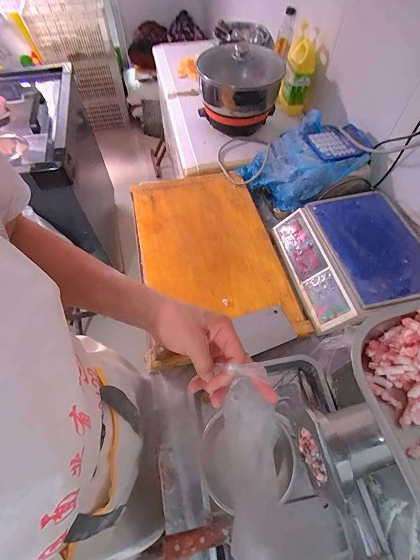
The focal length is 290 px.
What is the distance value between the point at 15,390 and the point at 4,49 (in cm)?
200.8

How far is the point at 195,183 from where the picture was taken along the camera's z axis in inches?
35.59

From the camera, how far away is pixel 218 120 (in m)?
1.003

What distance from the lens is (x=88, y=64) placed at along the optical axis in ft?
6.803

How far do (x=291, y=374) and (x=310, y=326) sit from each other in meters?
0.117

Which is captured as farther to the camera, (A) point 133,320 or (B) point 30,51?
(B) point 30,51

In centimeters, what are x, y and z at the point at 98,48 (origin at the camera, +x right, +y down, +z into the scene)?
(-78.1, -161.8, 200.8)

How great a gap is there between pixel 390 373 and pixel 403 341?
0.109 ft

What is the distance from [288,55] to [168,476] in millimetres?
1314

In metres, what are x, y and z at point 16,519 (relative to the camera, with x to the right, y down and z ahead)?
(-0.136, 0.168, 0.201)

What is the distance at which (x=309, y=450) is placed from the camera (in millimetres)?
343

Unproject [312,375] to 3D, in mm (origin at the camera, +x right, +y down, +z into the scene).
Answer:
(222, 208, 622)

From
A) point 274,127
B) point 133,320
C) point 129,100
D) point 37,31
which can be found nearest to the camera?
point 133,320

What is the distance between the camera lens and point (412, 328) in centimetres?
25.7

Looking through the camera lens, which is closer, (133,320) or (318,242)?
(133,320)

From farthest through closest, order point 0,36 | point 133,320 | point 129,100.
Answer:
point 129,100, point 0,36, point 133,320

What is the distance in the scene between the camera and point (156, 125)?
1842mm

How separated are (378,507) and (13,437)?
0.610m

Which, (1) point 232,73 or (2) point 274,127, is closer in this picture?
(1) point 232,73

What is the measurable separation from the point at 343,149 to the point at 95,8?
213.0 cm

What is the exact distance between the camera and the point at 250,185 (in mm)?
918

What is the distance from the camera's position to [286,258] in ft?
2.607

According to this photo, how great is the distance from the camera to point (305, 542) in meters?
0.509
